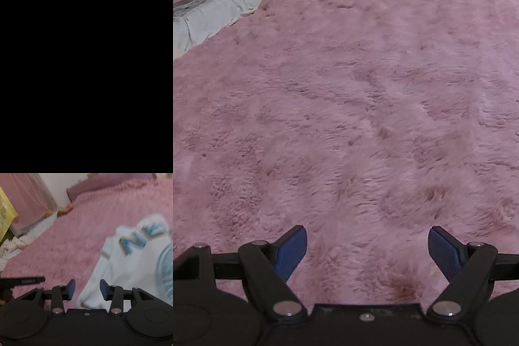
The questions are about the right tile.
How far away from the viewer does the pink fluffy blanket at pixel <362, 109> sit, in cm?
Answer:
approximately 34.1 centimetres
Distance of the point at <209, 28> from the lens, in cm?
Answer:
approximately 99.2 centimetres
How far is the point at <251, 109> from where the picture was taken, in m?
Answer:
approximately 0.397 metres
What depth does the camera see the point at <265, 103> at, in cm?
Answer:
approximately 40.0 centimetres
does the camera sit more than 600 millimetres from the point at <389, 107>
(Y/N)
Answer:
N
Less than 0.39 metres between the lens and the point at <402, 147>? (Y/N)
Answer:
Y
